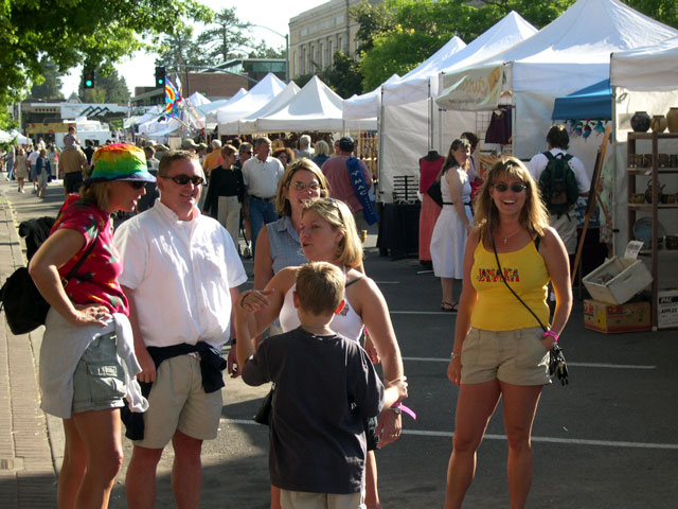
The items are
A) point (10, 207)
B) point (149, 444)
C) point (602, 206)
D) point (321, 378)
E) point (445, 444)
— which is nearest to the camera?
point (321, 378)

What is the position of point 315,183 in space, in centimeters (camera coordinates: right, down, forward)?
(-12, -35, 474)

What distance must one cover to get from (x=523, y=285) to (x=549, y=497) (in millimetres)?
1351

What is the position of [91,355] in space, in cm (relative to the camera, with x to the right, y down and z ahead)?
(-101, 41, 387)

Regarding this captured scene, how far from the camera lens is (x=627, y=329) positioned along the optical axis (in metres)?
9.73

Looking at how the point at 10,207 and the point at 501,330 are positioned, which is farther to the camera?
the point at 10,207

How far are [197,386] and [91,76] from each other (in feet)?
84.5

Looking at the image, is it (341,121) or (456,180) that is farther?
(341,121)

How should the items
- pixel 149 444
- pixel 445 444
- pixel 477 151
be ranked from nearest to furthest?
pixel 149 444
pixel 445 444
pixel 477 151

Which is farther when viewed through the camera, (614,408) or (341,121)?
(341,121)

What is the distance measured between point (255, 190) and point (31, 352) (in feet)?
20.1

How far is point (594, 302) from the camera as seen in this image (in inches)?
389

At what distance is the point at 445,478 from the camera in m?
5.43

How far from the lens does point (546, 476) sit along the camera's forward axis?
17.9 ft

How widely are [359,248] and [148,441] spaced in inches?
48.4

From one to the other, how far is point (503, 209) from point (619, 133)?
6.26 metres

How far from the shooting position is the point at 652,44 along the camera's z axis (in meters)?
13.0

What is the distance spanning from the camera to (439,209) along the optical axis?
1332 cm

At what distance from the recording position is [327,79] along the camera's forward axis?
2680 inches

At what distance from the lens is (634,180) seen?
10.2 m

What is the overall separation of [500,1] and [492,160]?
144ft

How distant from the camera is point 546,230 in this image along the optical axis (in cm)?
455

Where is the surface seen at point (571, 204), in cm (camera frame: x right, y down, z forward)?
(270, -59, 1105)
